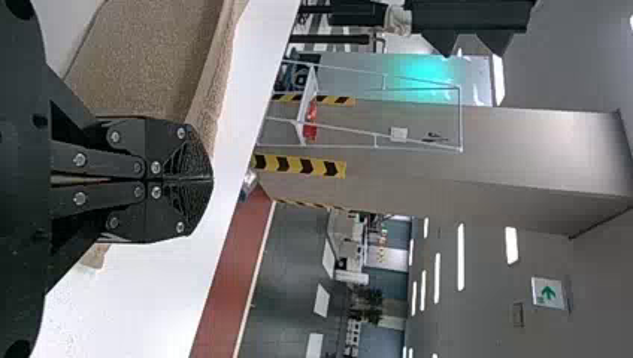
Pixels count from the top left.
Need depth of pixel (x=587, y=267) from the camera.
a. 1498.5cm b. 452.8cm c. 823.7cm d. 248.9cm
d. 248.9cm
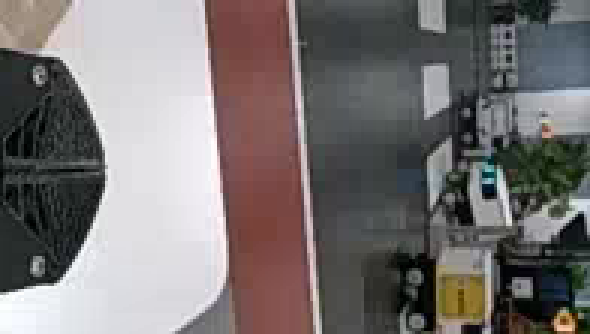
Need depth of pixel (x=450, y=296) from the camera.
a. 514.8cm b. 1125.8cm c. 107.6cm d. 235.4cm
a. 514.8cm
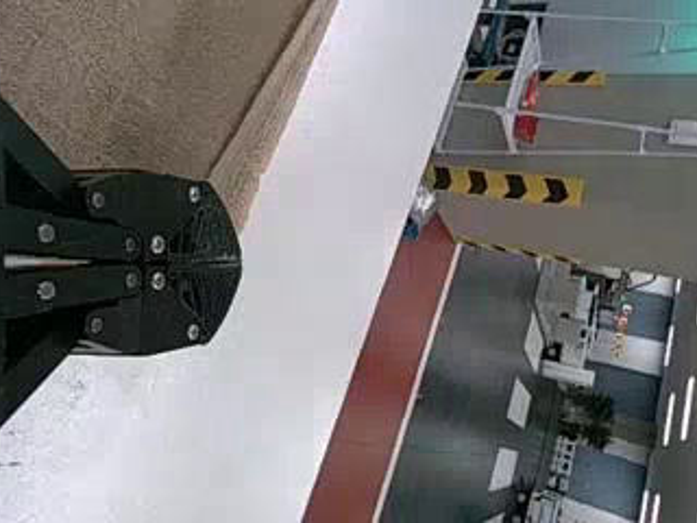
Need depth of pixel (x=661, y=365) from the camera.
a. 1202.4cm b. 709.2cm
a. 1202.4cm
